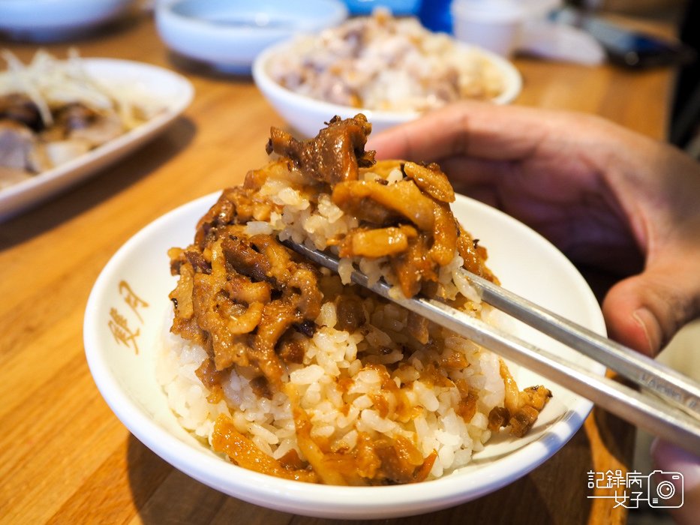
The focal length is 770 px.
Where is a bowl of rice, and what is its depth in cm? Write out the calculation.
Location: (331, 343)
Opposite edges: (88, 310), (602, 370)
Span in pixels = sqrt((602 - 88)^2 + (370 - 310)^2) = 517 px
Physical span: about 12.3 cm
Distance = focal length * physical span / span in pixels = 770 * 12.3 / 517 = 18.3 cm
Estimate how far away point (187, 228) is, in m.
0.24
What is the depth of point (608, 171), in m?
0.27
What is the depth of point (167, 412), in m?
0.19
